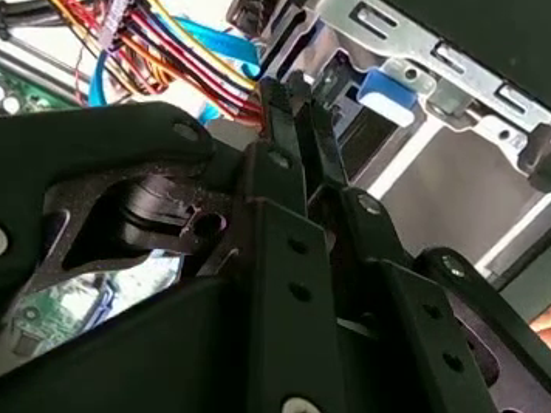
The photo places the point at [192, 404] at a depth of 7.1 cm.
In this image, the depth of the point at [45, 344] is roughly 42.7 cm.
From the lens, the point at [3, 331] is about 7.4 cm away.
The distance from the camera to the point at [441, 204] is 27.7 cm.
